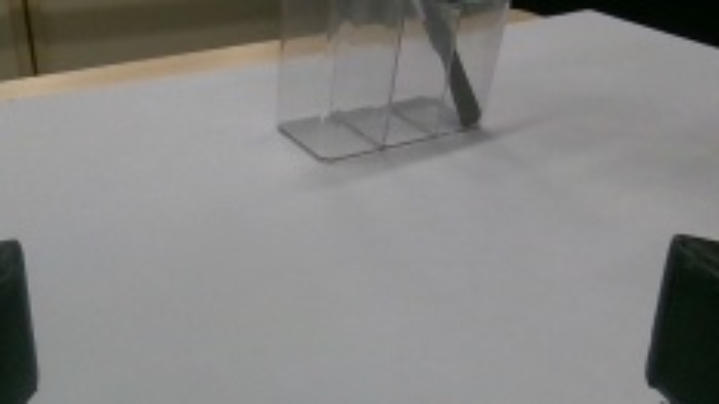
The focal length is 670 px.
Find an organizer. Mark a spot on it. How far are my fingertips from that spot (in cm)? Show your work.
Where the fingertips would meet: at (332, 267), depth: about 11.4 cm
Organizer: at (396, 26), depth: about 35.6 cm
Forward = object depth - fingertip depth = 35.6 - 11.4 = 24.2 cm
Right of the fingertips: about 5.5 cm
Down from the fingertips: about -11.2 cm
Distance = sqrt(forward^2 + right^2 + down^2) = sqrt(24.2^2 + 5.5^2 + (-11.2)^2) = 27.2 cm
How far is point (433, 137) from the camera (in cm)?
41.6
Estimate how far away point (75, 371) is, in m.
0.237
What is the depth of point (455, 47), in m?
0.385
